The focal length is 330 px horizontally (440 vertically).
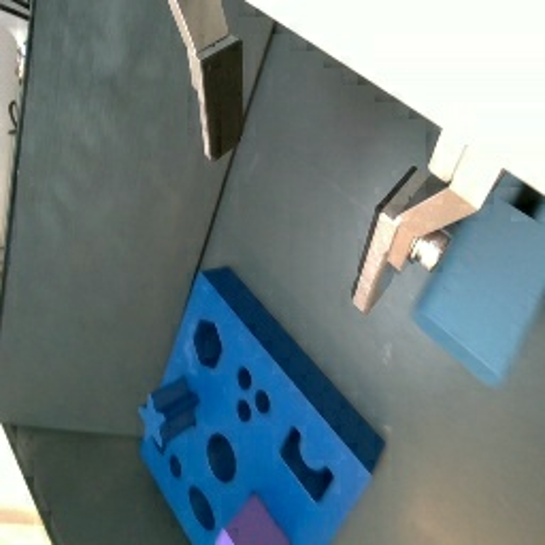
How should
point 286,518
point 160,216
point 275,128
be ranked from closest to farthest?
point 286,518 < point 275,128 < point 160,216

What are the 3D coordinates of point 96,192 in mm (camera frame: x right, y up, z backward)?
(-190, 69, -371)

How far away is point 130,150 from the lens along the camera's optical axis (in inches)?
14.26

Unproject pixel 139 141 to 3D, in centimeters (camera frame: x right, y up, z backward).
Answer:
(-13.8, 10.9, -36.0)

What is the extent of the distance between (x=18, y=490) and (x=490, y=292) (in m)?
0.587

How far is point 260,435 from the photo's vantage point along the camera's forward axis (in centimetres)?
33.9

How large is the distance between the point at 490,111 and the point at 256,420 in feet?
1.030

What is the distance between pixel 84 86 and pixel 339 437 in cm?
35.4

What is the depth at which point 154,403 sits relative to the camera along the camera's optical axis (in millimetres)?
352

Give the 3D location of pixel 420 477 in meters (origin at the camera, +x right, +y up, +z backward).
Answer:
(0.143, -0.141, -0.305)

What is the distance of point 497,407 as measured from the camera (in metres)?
0.269

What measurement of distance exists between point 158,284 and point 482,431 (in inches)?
14.32

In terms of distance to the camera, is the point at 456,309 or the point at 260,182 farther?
the point at 260,182

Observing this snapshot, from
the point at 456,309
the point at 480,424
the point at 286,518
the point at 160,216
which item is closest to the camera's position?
the point at 456,309

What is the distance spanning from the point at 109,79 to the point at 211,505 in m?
0.366

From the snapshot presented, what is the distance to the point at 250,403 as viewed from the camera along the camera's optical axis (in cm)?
34.4

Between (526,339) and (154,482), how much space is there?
468 millimetres

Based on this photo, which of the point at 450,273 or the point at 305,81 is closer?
the point at 450,273

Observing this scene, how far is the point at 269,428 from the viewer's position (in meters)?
0.332

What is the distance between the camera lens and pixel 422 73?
0.223 ft

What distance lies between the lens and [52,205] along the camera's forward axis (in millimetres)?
367

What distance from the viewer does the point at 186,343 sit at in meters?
0.388
